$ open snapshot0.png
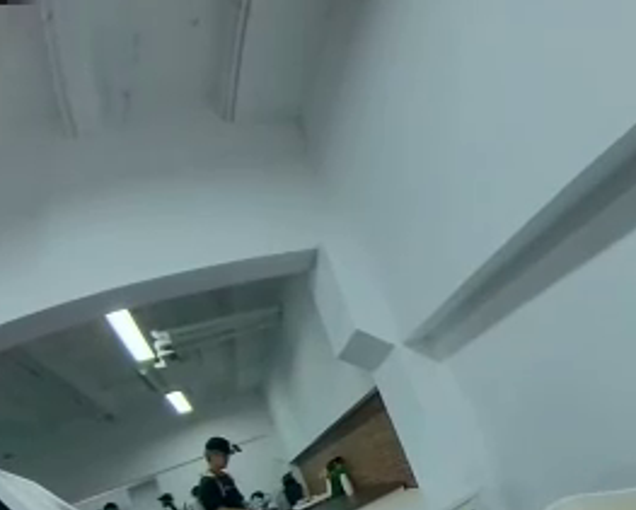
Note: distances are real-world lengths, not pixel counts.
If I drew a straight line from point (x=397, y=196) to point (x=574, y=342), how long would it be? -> 0.93 metres
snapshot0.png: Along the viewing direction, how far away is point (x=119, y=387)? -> 4.99 metres
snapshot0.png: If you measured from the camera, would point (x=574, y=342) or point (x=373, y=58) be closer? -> point (x=574, y=342)
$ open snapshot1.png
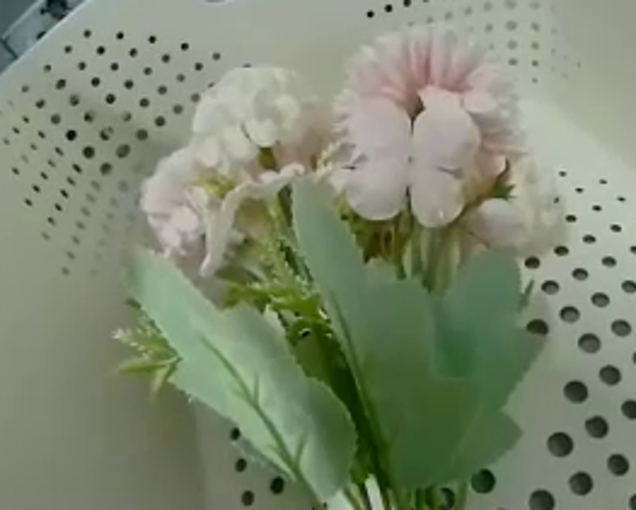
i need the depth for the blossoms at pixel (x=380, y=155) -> 0.13 metres
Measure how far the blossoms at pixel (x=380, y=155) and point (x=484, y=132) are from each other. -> 0.04 metres
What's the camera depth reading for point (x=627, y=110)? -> 0.13 metres
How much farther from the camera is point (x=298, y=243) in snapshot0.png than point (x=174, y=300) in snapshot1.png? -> 1.92 metres
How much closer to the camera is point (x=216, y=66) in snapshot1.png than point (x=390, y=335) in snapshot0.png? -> 1.51 metres
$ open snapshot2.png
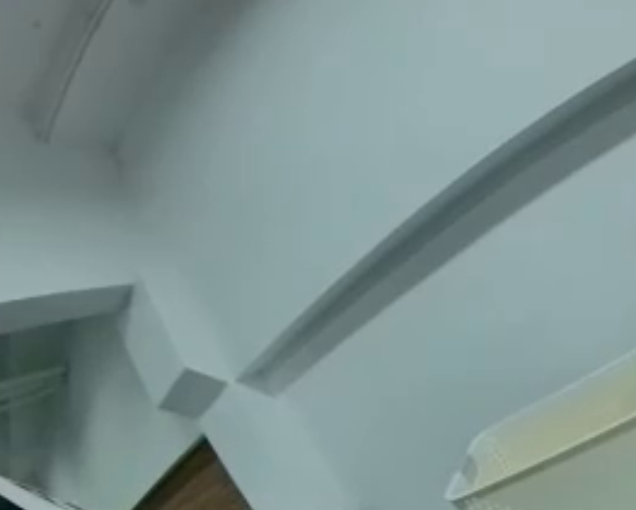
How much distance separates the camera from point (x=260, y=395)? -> 1.67 metres
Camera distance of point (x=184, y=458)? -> 2.14 metres
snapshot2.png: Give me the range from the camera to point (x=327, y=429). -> 1.51 metres
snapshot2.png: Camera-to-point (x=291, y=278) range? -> 1.48 metres
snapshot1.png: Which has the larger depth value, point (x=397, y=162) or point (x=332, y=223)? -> point (x=397, y=162)
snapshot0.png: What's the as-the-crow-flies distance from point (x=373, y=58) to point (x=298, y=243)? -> 0.94 metres
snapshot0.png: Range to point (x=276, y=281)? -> 3.86 metres
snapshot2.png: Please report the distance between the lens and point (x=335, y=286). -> 1.38 metres
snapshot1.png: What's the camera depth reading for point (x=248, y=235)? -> 0.13 metres
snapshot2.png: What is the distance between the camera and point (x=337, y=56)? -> 1.41 metres
